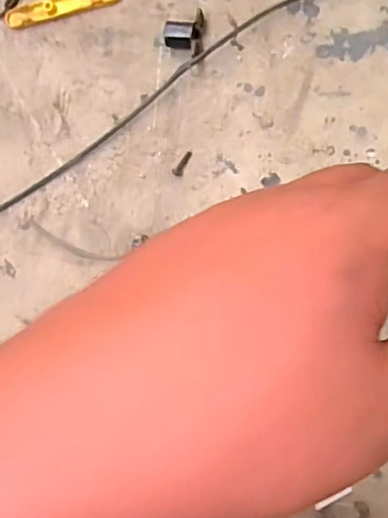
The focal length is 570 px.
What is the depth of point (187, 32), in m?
0.693
